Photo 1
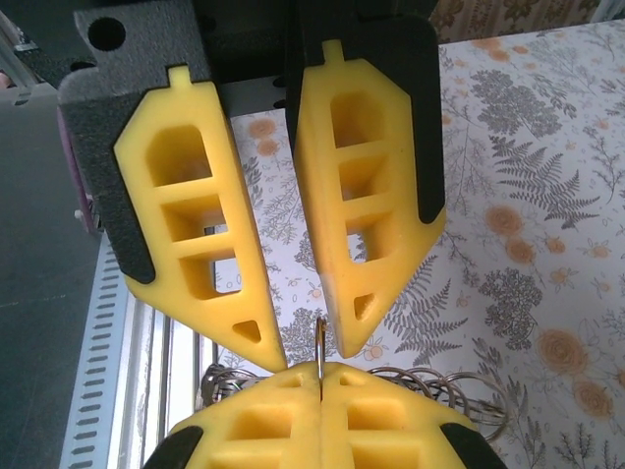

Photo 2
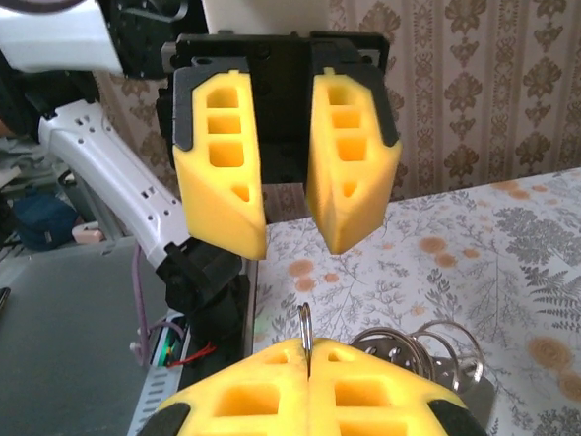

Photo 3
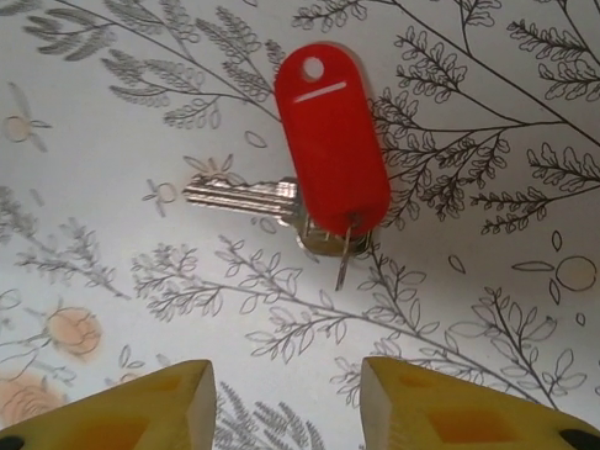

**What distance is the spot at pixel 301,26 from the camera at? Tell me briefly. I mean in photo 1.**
7.0 cm.

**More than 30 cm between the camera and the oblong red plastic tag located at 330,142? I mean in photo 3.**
No.

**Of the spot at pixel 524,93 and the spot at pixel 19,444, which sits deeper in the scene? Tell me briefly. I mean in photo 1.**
The spot at pixel 524,93 is further away.

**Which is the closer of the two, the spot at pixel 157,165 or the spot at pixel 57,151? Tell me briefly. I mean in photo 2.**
Closer: the spot at pixel 57,151

